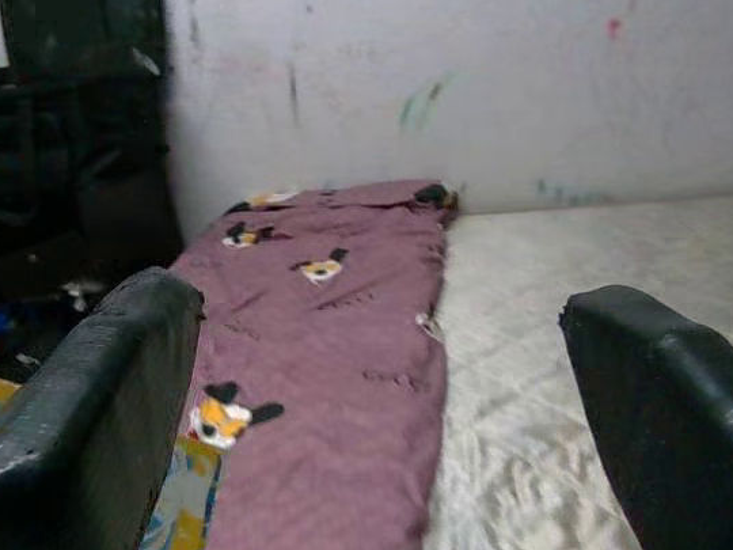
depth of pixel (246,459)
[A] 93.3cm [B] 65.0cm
B
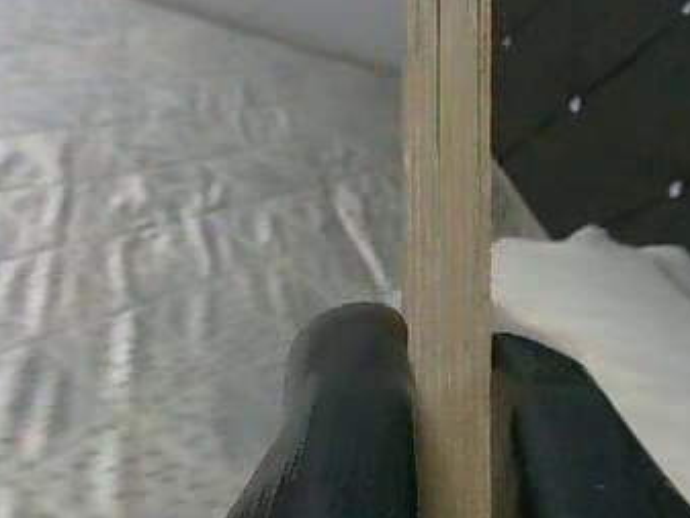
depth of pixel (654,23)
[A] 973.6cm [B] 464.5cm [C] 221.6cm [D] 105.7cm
D
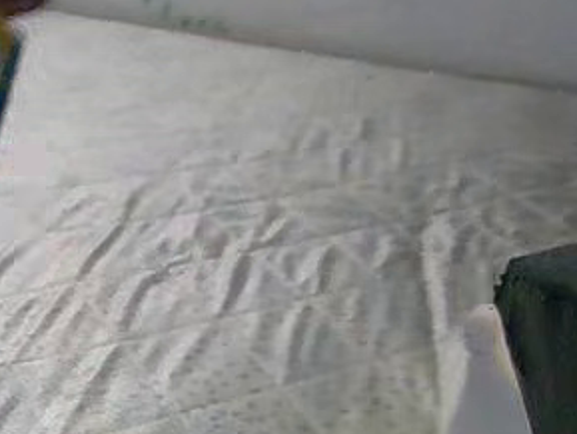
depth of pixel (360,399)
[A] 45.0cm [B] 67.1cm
B
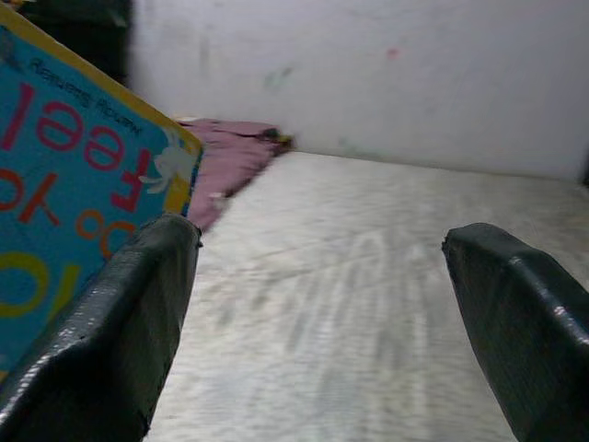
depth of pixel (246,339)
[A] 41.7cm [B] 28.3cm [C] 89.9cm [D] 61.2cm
D
